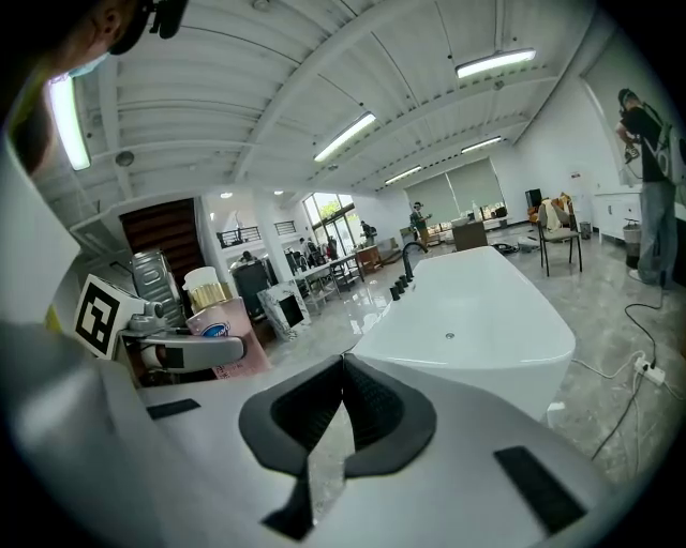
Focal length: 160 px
estimated depth of the surface at <232, 156> (meters): 1.79
estimated depth of the surface at <289, 349> (meters): 1.90
Distance (the surface at <232, 156>, the surface at <278, 354>) (meters): 2.89
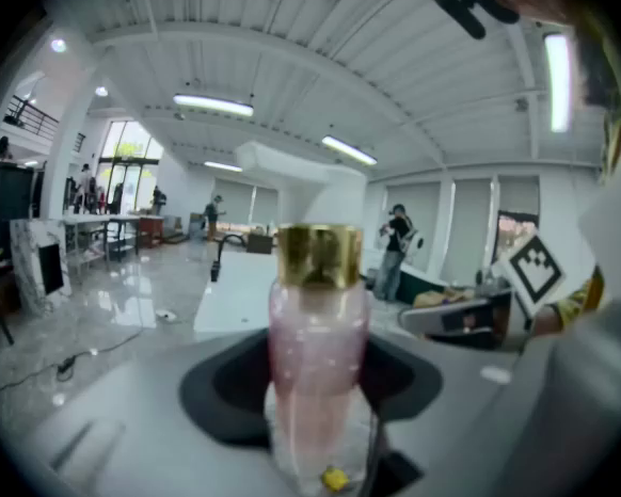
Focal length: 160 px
estimated depth of the surface at <286, 101> (meters): 1.93
estimated depth of the surface at <184, 256> (meters): 2.99
Distance (the surface at <416, 261>, the surface at <441, 226>) (meters): 0.93
